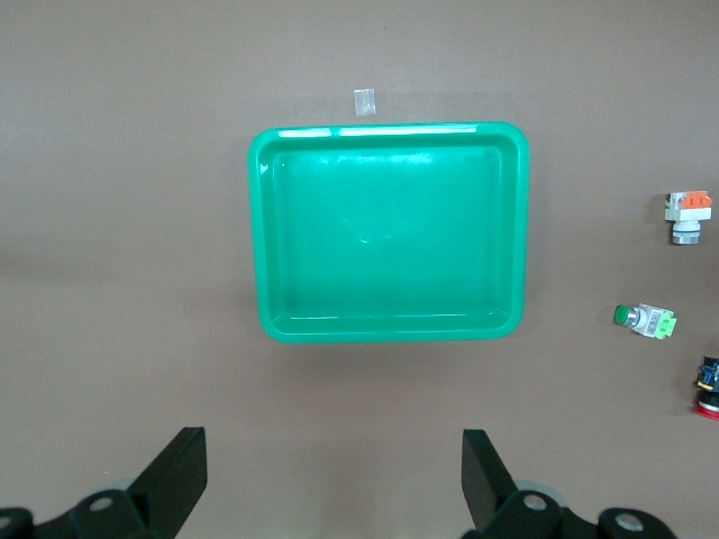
the green tray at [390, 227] forward offset from the gripper tips along the gripper's axis: 40cm
Cam-frame gripper up/down to face the green tray: up
the green tray left or right of hand: right
